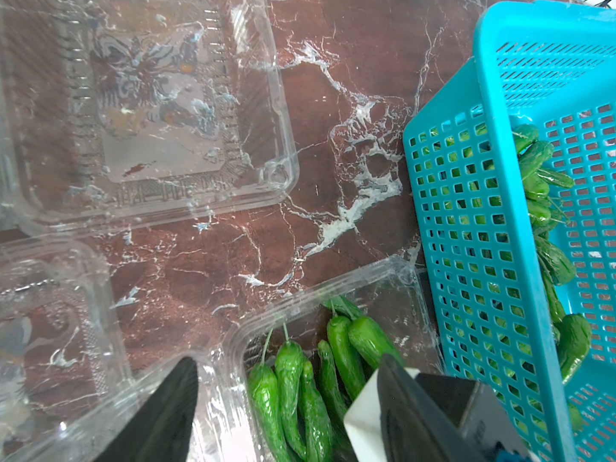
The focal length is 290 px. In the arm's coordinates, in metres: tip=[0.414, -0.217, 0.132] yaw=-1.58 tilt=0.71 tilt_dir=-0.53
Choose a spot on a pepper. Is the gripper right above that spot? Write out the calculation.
Pepper: pixel (347, 362)
Going straight down, the gripper lands at: (221, 304)
Offset right in the image ≈ 0.084 m
Offset up in the image ≈ -0.039 m
Image right, in the arm's axes = (cos(yaw), sin(yaw)) = (cos(-1.58), sin(-1.58)) = (-0.009, -1.000)
Image up, in the arm's axes = (-sin(yaw), cos(yaw)) = (1.000, -0.009)
Move = offset right × image right + offset up × image up = 0.084 × (-0.009, -1.000) + (-0.039) × (1.000, -0.009) = (-0.040, -0.084) m
New position = tip + move = (0.414, -0.217) + (-0.040, -0.084) = (0.374, -0.301) m
Distance to move = √((-0.040)² + (-0.084)²) = 0.093 m
Lined up (within 0.02 m)? 0.093 ≥ 0.02, so no
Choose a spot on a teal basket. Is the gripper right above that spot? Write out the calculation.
Teal basket: pixel (581, 70)
Going straight down, the gripper lands at: (221, 304)
Offset right in the image ≈ 0.307 m
Offset up in the image ≈ 0.186 m
Image right, in the arm's axes = (cos(yaw), sin(yaw)) = (cos(-1.58), sin(-1.58)) = (-0.009, -1.000)
Image up, in the arm's axes = (-sin(yaw), cos(yaw)) = (1.000, -0.009)
Move = offset right × image right + offset up × image up = 0.307 × (-0.009, -1.000) + 0.186 × (1.000, -0.009) = (0.183, -0.309) m
New position = tip + move = (0.414, -0.217) + (0.183, -0.309) = (0.597, -0.526) m
Distance to move = √(0.183² + (-0.309)²) = 0.359 m
Lined up (within 0.02 m)? 0.359 ≥ 0.02, so no
